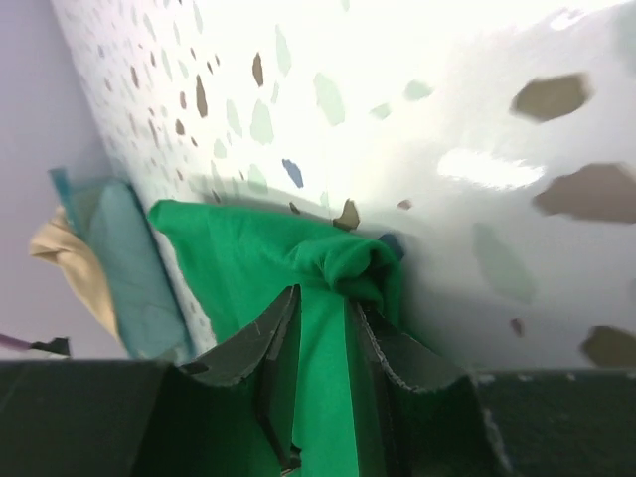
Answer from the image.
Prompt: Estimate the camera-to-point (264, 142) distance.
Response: 6.9 in

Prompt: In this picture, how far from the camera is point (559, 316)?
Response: 3.5 in

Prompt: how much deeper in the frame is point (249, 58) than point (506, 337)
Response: 2.1 in

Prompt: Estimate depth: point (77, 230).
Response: 18.5 in

